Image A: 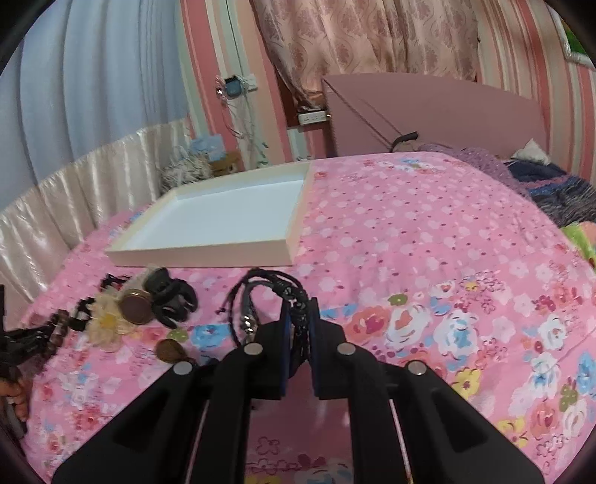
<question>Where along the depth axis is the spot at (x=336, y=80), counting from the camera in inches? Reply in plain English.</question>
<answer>The camera is 37.7 inches from the spot at (x=336, y=80).</answer>
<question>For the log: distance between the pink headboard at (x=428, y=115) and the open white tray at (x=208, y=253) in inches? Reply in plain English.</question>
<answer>About 52.6 inches, straight-line.</answer>
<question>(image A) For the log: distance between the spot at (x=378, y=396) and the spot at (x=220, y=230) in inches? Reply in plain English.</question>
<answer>12.0 inches or so.</answer>
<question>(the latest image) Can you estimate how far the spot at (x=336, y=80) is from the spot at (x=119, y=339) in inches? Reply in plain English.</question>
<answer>Estimated: 50.3 inches.</answer>
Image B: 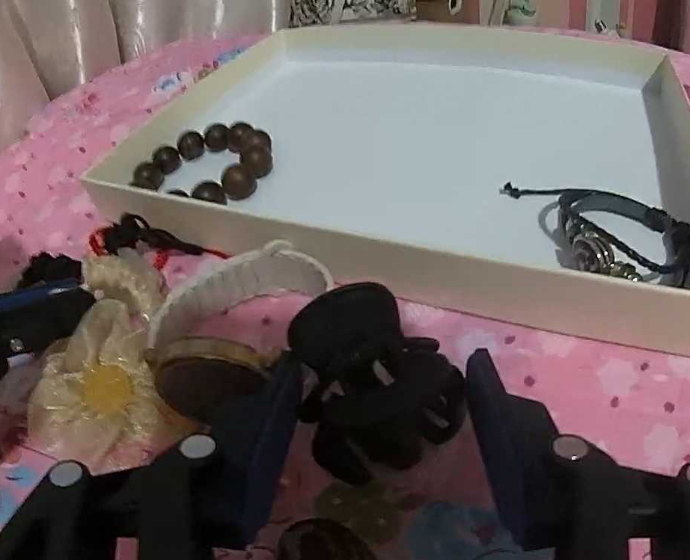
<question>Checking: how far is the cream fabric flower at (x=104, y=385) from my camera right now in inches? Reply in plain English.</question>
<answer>Estimated at 5.7 inches.</answer>
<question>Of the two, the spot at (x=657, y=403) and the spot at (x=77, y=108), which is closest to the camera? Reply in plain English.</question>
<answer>The spot at (x=657, y=403) is closest.</answer>
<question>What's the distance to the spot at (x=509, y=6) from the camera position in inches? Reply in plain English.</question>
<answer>The depth is 38.4 inches.</answer>
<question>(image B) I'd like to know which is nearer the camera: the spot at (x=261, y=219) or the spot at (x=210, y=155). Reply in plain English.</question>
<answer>I'd say the spot at (x=261, y=219).</answer>
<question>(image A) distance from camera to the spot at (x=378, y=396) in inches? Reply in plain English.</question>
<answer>Close to 1.9 inches.</answer>
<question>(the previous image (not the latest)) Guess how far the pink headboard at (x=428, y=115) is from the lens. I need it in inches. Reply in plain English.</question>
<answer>Looks like 39.1 inches.</answer>
